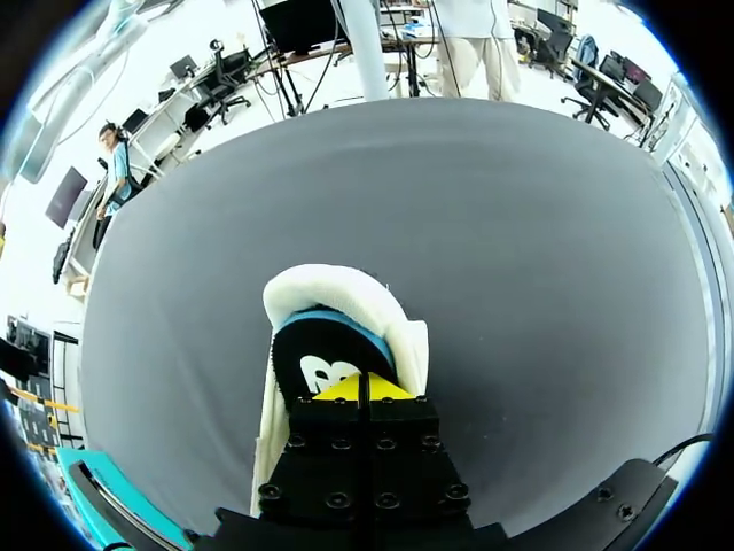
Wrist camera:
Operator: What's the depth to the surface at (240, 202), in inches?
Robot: Around 10.9 inches
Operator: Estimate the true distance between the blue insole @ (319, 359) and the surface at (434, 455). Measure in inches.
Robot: Around 2.6 inches
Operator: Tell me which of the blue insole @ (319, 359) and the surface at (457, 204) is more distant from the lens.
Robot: The surface at (457, 204)
